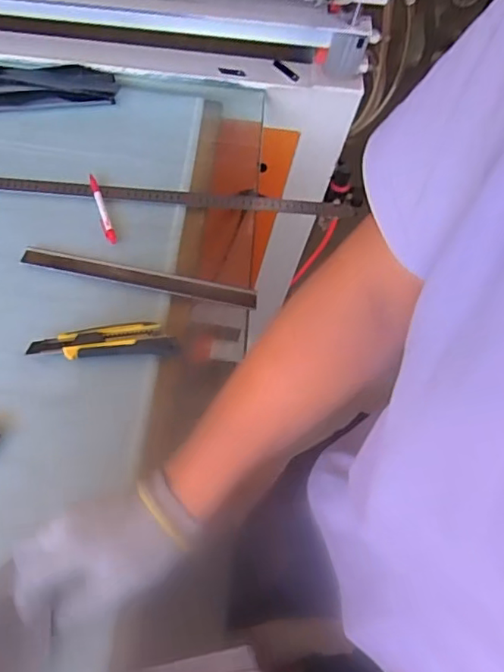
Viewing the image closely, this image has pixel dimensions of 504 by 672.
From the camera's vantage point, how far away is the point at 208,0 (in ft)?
2.954

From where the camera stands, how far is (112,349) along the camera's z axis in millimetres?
588

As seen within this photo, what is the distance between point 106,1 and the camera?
2.956 feet

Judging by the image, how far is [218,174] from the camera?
1073 millimetres

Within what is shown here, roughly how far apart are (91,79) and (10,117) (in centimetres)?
15.5

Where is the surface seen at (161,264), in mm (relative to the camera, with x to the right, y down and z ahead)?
(-125, -87, 688)

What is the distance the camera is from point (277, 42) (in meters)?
0.996

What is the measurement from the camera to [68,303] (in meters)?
0.631

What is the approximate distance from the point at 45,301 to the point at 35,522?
26.4 cm

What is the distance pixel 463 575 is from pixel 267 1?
0.883m

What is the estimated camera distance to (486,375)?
0.825ft

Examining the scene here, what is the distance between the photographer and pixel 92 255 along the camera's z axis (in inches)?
26.65

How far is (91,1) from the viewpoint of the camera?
2.935 feet

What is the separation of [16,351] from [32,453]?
126mm

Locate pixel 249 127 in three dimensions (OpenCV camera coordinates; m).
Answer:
(-0.026, -0.366, 1.032)

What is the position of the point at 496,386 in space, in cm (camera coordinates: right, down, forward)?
(9.0, 2.1, 24.8)

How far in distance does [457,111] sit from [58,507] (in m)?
0.441
